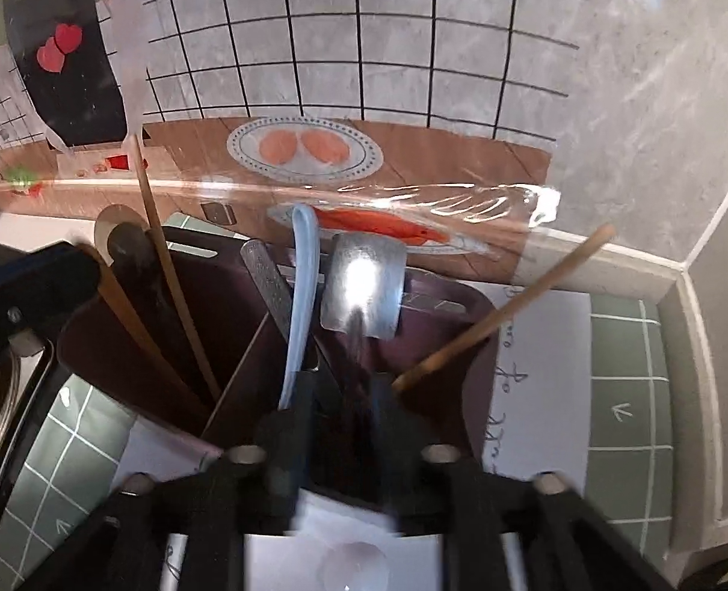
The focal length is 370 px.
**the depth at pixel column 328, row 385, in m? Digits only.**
0.163

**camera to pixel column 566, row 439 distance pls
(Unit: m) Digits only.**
0.200

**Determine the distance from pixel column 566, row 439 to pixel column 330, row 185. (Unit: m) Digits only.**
0.241

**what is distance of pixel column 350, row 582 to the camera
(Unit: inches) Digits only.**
6.4

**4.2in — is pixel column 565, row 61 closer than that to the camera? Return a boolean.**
false

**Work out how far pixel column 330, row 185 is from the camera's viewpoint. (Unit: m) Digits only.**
0.262

